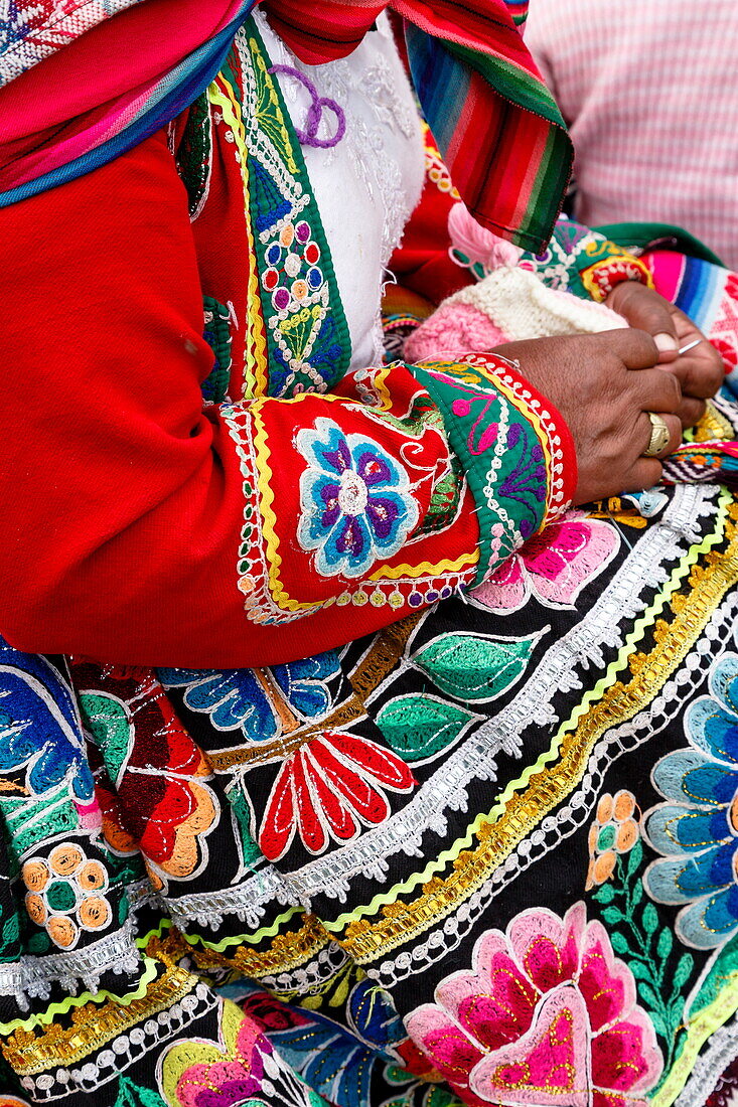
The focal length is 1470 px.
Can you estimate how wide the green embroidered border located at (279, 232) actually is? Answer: 0.045m
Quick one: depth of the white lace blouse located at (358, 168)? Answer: Looks like 1.040m.
